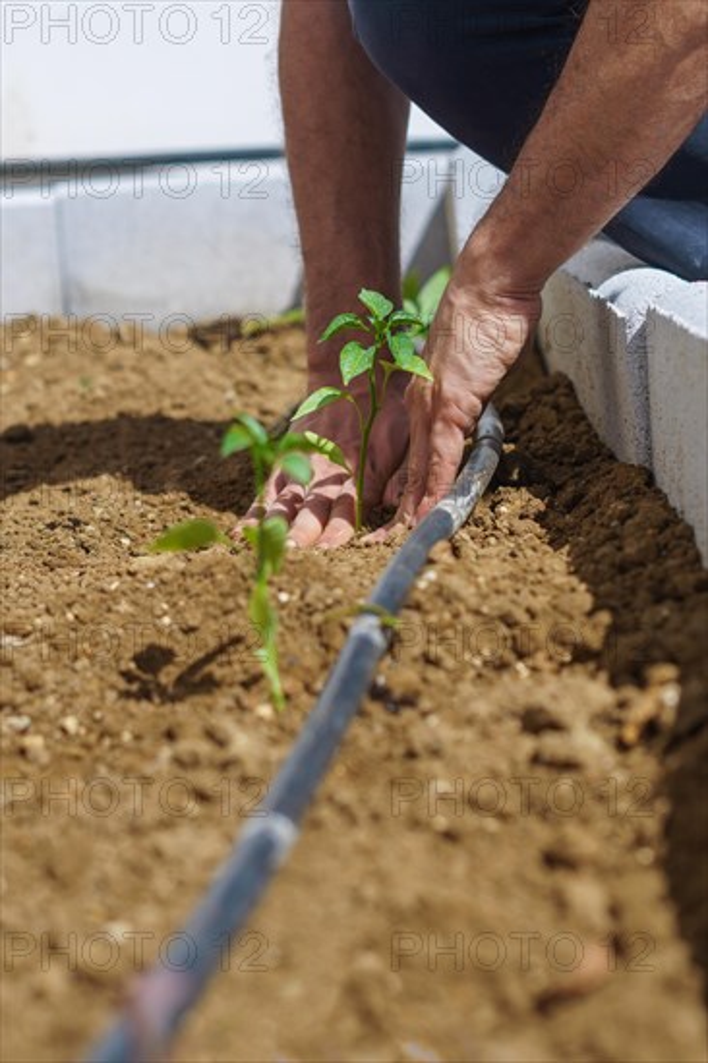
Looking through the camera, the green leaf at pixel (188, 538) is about 1.11 m away.
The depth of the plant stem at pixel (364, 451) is 1.31 m.
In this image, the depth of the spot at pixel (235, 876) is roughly 0.94 m.
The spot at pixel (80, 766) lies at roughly 1.11 m from the camera.
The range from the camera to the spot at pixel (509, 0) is 1.42 m.
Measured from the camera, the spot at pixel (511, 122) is 1.48 m away.
